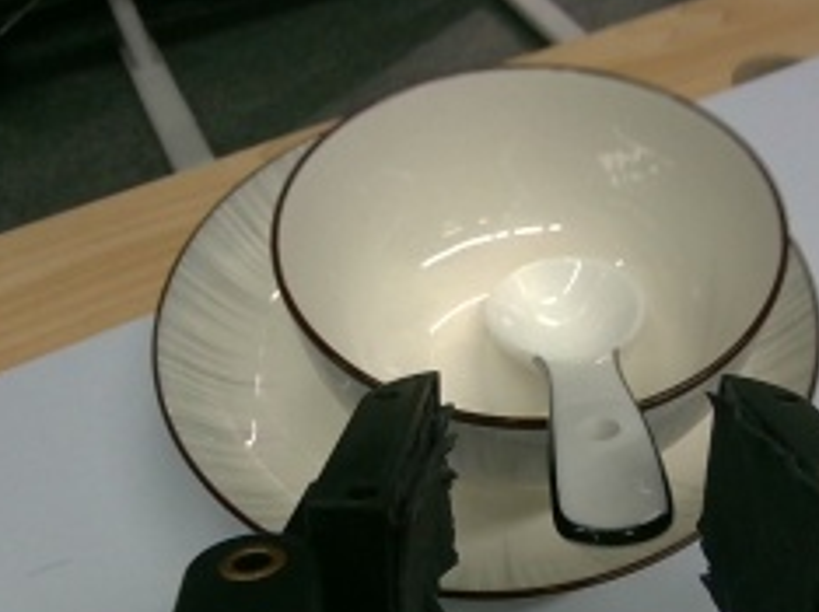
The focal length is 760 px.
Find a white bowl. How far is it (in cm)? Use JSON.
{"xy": [505, 169], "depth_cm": 20.8}
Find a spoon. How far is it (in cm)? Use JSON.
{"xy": [561, 312], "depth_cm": 20.8}
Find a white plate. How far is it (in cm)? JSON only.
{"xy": [253, 393], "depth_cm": 21.2}
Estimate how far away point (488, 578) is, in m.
0.17
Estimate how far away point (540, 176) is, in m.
0.21
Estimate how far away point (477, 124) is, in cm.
20.1
